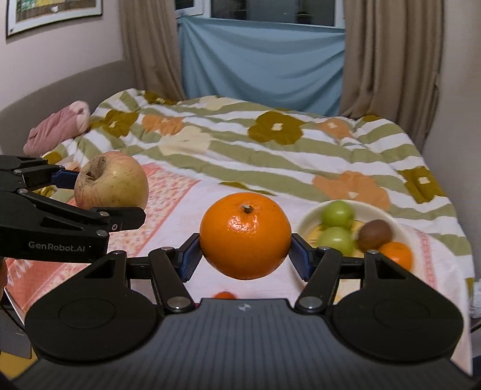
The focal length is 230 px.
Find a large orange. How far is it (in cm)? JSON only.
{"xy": [244, 232], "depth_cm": 11.7}
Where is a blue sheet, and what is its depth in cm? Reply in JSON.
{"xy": [279, 65], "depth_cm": 133.0}
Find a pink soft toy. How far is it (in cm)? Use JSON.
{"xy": [67, 124], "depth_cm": 79.6}
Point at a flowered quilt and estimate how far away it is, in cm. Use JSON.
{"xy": [233, 142], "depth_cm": 94.2}
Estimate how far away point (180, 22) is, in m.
1.27
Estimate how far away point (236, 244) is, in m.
0.12
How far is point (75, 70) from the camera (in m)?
0.96
